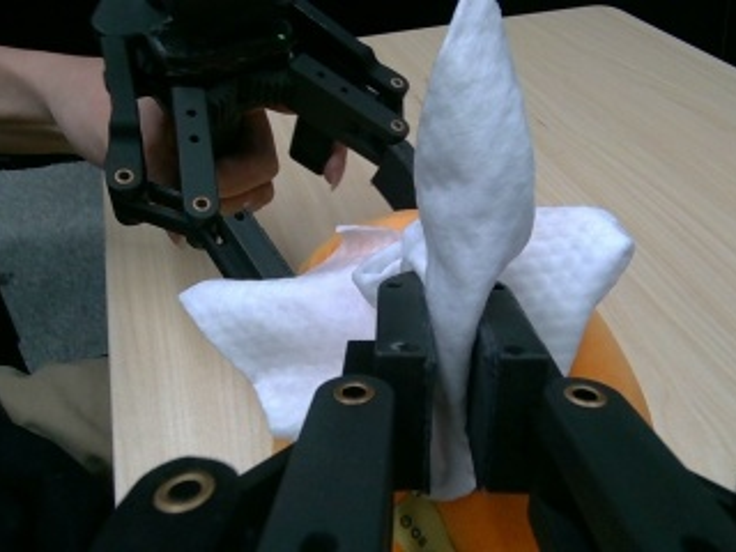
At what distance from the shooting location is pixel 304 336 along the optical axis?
0.332ft

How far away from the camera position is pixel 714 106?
17.19 inches

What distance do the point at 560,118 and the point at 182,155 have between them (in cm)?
36.0

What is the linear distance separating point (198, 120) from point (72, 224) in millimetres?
1446

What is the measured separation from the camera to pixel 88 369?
35.1 centimetres

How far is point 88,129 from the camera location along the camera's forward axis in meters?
0.22

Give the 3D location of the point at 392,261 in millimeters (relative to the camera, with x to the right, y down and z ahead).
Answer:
(5, -3, 103)

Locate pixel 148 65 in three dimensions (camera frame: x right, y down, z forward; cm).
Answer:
(-7.3, -7.0, 16.8)

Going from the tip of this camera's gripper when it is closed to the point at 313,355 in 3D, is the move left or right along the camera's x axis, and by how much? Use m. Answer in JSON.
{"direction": "left", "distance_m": 0.025}

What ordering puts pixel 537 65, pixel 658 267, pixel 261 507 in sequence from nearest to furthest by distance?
pixel 261 507 → pixel 658 267 → pixel 537 65

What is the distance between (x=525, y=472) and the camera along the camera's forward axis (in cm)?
7.3

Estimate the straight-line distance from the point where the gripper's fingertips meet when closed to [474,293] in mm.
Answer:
34

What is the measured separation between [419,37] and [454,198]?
0.53 meters

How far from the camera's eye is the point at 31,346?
111.3cm

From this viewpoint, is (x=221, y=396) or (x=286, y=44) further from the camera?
(x=221, y=396)

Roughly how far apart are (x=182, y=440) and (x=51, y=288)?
1.21 meters

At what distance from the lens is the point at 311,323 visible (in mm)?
101

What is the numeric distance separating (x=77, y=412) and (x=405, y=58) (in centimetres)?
41.9

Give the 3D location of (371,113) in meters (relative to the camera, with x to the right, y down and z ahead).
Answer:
(0.002, -0.060, 0.185)

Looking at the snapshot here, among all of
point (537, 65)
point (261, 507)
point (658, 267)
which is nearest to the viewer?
point (261, 507)

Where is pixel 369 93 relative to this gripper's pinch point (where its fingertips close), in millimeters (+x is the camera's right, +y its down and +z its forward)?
(-13, -80, 88)

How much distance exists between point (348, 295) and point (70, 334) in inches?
48.23

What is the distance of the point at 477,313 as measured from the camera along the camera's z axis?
8.0cm

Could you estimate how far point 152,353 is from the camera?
0.857 feet

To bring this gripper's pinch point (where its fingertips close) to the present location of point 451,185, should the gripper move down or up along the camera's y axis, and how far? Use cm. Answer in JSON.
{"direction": "up", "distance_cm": 2.0}

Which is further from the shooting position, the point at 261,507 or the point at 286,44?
the point at 286,44

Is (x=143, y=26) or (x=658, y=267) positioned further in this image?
(x=658, y=267)
